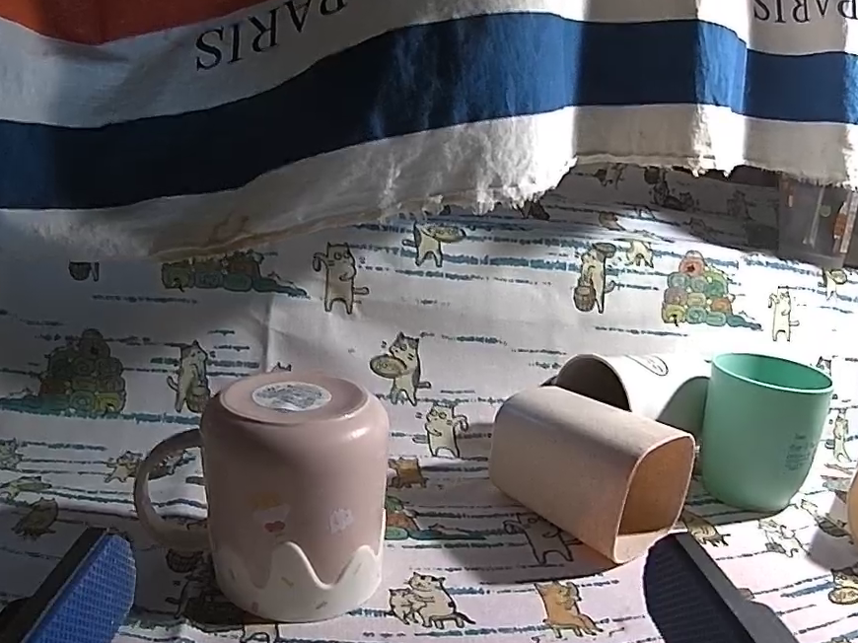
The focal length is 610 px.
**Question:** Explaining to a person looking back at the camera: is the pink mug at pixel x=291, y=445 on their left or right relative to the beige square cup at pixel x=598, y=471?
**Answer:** right

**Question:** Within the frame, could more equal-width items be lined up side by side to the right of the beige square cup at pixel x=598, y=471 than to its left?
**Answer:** no

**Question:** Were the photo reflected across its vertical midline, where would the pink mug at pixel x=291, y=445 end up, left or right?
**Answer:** right

